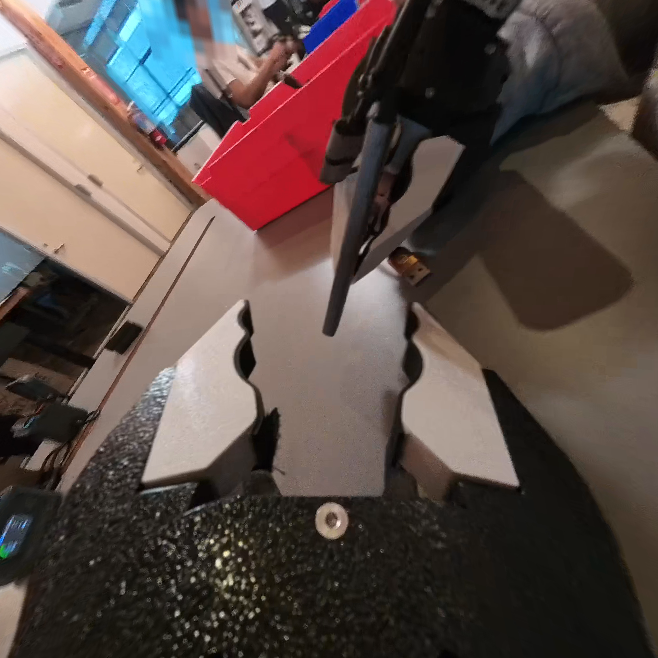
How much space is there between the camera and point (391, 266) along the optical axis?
0.200m

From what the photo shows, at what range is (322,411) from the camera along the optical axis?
18.1cm

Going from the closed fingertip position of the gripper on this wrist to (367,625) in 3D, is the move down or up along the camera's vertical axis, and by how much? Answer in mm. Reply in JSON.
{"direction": "down", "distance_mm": 57}

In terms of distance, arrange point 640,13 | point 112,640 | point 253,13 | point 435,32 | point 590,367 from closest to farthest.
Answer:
point 112,640 → point 590,367 → point 435,32 → point 640,13 → point 253,13

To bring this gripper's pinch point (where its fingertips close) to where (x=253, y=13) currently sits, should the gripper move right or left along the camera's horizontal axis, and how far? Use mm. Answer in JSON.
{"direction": "left", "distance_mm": 532}

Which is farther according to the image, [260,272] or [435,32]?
[260,272]

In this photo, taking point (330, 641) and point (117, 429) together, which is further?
point (117, 429)

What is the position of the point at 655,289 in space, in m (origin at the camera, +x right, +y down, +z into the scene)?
(0.141, -0.017, 0.119)

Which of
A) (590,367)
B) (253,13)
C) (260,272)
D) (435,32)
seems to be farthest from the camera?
(253,13)

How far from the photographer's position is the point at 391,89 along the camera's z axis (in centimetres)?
8.4

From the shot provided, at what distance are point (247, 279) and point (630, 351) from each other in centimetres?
34.4

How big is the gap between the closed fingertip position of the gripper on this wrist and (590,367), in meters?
0.120

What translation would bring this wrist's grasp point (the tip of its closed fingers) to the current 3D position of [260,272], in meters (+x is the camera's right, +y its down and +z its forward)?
(-0.085, -0.055, 0.192)

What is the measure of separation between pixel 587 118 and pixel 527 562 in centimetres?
27.6

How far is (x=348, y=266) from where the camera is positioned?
132 millimetres

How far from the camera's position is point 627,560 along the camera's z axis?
0.283 ft

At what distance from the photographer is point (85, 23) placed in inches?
142.02

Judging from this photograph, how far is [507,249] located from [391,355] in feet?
0.316

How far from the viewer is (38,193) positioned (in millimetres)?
3152

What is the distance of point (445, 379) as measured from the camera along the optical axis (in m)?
0.085

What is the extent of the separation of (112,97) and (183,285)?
3616mm

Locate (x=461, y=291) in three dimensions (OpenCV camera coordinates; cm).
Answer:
(8.3, -2.3, 17.2)

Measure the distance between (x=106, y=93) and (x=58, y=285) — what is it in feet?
6.807

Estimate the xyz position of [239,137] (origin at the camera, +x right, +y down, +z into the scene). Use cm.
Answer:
(-15.5, -33.2, 47.8)

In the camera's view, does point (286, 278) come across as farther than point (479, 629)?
Yes

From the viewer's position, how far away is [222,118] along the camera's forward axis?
1838 mm

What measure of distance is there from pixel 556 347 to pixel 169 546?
158 millimetres
